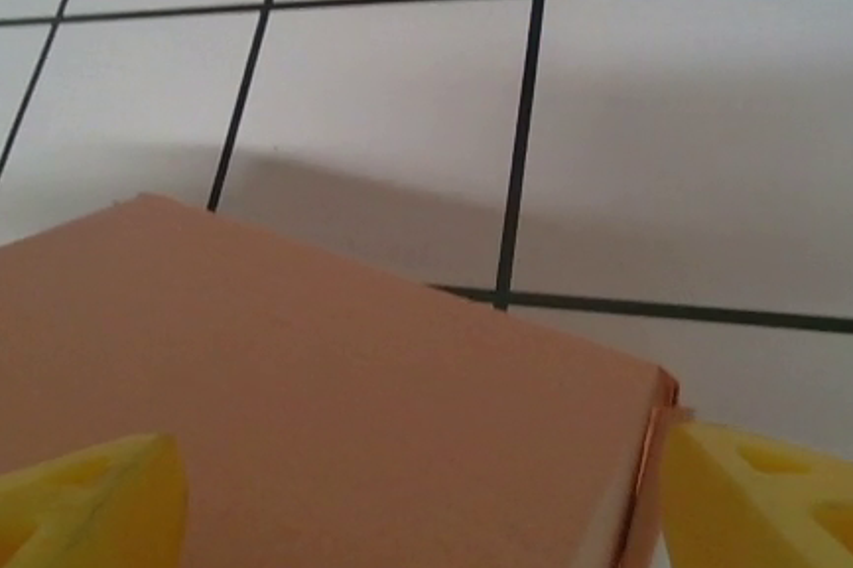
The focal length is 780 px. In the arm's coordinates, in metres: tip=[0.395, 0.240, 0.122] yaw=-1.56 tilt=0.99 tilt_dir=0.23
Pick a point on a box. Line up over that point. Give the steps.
Box: pixel (416, 462)
Spot straight below the gripper: (463, 489)
Gap right in the picture ≈ -0.008 m
Gap up in the picture ≈ 0.005 m
Picture right, in the arm's axes = (cos(yaw), sin(yaw)) = (cos(-1.56), sin(-1.56)) = (0.011, -1.000)
Picture up, in the arm's axes = (-sin(yaw), cos(yaw)) = (1.000, 0.011)
Move = gap right × picture right + gap up × picture up = -0.008 × (0.011, -1.000) + 0.005 × (1.000, 0.011) = (0.005, 0.008) m
Target = tip + move = (0.395, 0.240) + (0.005, 0.008) = (0.400, 0.248) m
Distance to move = √(0.005² + 0.008²) = 0.009 m
Lined up before the move (within 0.02 m)? 0.009 < 0.02, so yes
